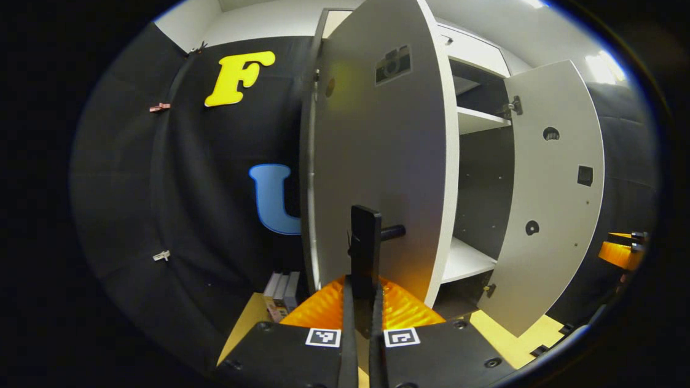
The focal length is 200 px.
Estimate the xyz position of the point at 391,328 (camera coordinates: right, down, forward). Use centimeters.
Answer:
(1.7, 6.5, 6.4)

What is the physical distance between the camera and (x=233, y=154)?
0.562ft

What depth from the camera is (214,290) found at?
0.19 m

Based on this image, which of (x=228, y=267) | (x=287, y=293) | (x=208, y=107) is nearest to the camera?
(x=287, y=293)

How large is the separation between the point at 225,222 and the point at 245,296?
0.370 feet

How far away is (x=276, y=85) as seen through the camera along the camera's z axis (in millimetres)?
164

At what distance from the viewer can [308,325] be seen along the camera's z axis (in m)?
0.07

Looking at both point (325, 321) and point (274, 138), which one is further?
point (274, 138)

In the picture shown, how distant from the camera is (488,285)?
12.3 centimetres

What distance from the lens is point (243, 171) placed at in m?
0.18

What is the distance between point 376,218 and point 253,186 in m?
0.14

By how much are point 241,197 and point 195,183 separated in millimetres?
61

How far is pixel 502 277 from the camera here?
0.11 metres

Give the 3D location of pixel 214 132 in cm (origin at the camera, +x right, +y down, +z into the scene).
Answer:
(-13.7, -6.9, 16.3)

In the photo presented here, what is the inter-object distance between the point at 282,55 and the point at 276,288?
10.07 inches

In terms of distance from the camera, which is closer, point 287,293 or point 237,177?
point 287,293

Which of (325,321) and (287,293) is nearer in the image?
(325,321)

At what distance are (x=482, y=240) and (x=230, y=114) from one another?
28.2 cm

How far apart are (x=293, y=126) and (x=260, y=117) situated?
0.04 m

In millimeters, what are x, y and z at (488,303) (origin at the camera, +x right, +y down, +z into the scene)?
(123, 115, 116)

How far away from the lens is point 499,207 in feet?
0.41

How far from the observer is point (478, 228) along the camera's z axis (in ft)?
0.51

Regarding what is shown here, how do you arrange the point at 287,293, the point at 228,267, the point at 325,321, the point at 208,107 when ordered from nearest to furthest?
the point at 325,321 < the point at 287,293 < the point at 208,107 < the point at 228,267
